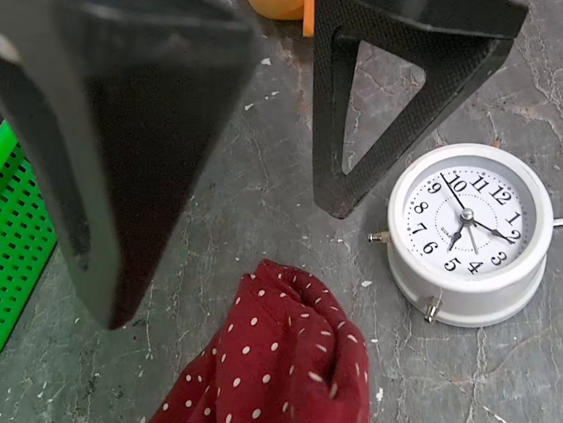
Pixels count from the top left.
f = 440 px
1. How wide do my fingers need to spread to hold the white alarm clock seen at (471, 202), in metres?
Close to 0.076 metres.
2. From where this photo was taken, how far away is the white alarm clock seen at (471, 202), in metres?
0.237 metres from the camera.
